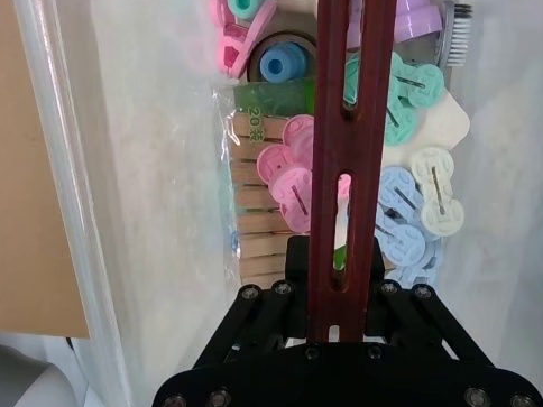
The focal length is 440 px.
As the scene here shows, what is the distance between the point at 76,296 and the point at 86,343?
10.21 inches

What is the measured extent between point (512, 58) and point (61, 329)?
45.1 cm

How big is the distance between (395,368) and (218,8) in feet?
0.67

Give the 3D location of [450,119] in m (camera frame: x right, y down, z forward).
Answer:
(0.098, -0.046, 0.235)

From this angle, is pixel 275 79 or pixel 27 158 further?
pixel 27 158

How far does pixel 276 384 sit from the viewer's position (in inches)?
4.52

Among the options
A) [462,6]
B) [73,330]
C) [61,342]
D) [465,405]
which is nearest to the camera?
[465,405]

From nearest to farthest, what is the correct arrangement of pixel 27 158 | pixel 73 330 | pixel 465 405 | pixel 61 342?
pixel 465 405, pixel 27 158, pixel 73 330, pixel 61 342

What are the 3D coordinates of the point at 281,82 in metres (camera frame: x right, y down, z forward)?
(0.005, -0.065, 0.236)

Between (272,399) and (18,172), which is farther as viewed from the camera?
(18,172)

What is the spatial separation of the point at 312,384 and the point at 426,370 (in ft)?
0.10

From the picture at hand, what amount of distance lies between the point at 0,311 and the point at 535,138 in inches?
19.23

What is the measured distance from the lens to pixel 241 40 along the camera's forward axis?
0.794 feet

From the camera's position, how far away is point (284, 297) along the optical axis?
15.0 centimetres

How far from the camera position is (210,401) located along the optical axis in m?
0.11

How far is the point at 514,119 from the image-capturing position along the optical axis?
0.26 metres

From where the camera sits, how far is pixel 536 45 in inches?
9.54

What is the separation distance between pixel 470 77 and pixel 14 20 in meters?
0.32

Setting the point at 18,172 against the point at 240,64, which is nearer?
the point at 240,64

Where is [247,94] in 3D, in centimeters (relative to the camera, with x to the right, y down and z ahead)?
(-1.3, -5.9, 23.9)

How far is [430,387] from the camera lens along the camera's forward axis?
0.11m

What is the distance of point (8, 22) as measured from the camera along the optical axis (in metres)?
0.34

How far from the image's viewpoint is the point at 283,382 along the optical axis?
0.12 metres
